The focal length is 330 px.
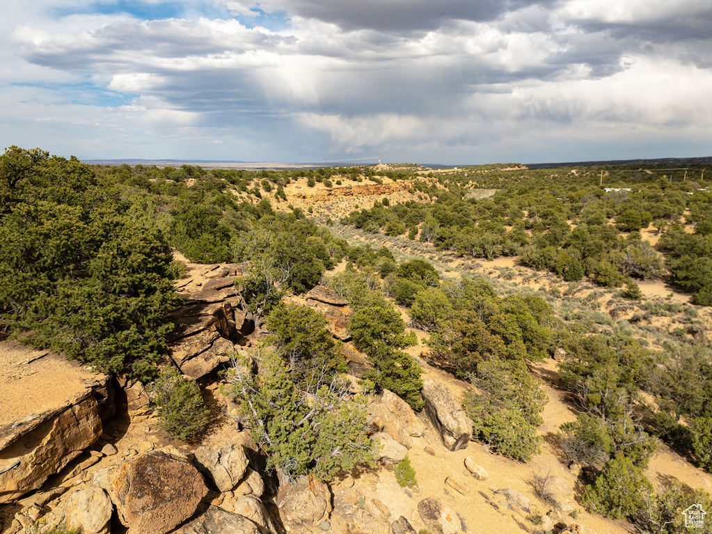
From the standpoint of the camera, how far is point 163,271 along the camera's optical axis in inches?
529

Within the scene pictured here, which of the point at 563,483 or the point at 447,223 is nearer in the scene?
the point at 563,483

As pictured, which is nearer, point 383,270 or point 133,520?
point 133,520

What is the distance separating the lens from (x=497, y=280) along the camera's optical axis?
37299 millimetres

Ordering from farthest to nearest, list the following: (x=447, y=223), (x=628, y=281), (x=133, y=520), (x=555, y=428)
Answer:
(x=447, y=223) > (x=628, y=281) > (x=555, y=428) > (x=133, y=520)

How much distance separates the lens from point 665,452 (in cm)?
1485

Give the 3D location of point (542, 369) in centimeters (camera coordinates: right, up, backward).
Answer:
(1243, -681, -2190)

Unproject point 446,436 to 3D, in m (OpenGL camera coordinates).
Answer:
(3.78, -7.05, -13.73)

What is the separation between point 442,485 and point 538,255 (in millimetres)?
34341

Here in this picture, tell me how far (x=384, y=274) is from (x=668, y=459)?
2414cm

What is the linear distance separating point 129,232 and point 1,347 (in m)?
5.46

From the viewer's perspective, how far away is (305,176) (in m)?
74.5

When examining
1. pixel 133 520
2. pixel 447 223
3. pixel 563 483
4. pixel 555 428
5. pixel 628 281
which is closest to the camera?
pixel 133 520

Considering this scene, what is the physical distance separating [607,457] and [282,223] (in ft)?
134

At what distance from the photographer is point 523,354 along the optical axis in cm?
1817

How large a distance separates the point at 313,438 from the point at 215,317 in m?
7.79

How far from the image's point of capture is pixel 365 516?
980 cm

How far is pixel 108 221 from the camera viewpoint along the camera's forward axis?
43.8ft

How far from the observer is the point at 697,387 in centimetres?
1552

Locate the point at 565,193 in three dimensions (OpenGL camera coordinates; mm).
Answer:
(43359, 15165, -68014)

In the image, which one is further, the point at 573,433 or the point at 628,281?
the point at 628,281

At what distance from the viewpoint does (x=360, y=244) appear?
161ft

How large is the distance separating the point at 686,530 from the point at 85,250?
21.6 m
